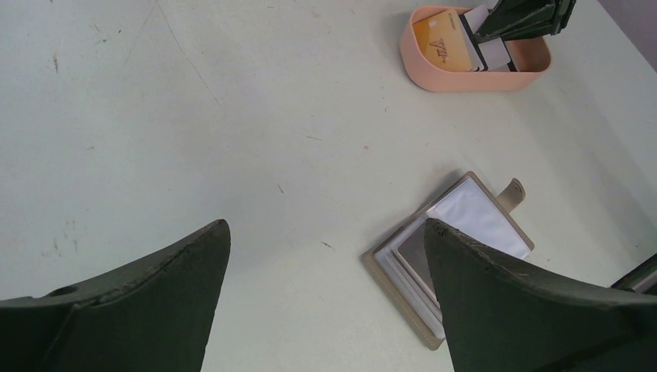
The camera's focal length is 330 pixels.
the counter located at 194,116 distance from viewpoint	33.4 cm
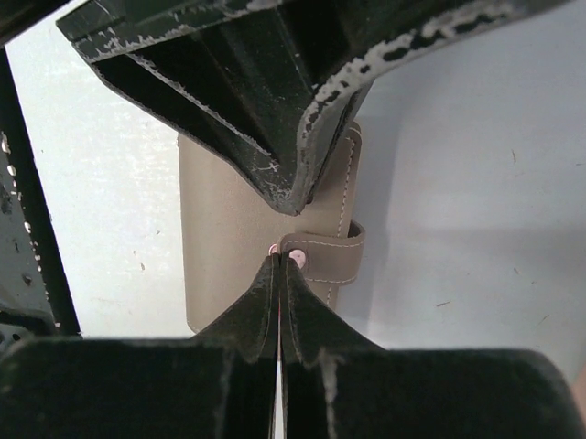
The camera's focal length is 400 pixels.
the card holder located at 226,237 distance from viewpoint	16.6 cm
